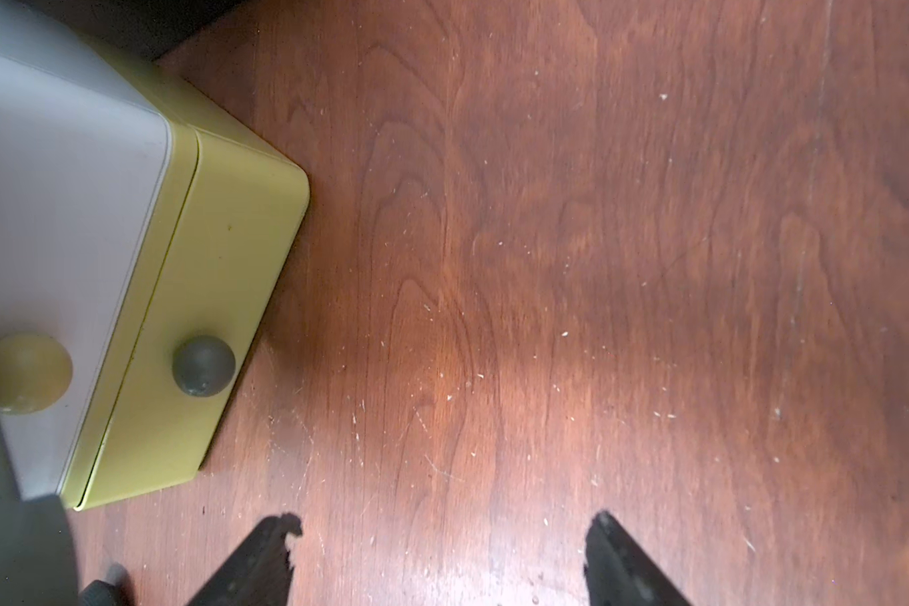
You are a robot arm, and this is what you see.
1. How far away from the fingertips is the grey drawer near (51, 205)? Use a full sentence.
From the fingertips, the distance to the grey drawer near (51, 205) comes to 0.172m.
